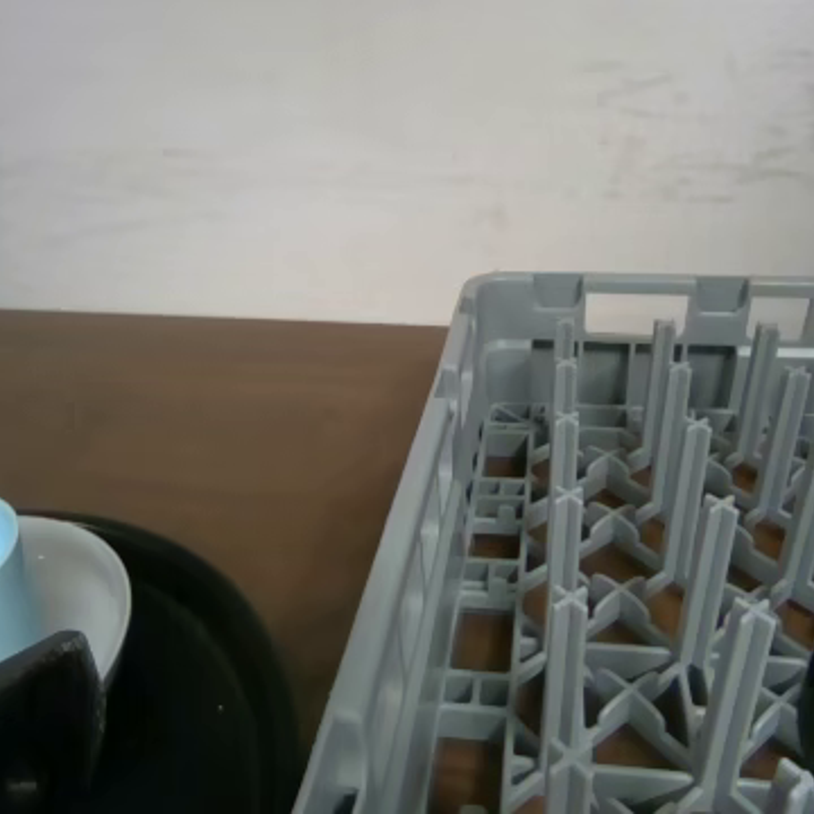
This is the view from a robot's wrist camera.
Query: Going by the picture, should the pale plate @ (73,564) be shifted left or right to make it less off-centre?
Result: right
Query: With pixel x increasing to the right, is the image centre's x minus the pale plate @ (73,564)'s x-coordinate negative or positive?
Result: positive
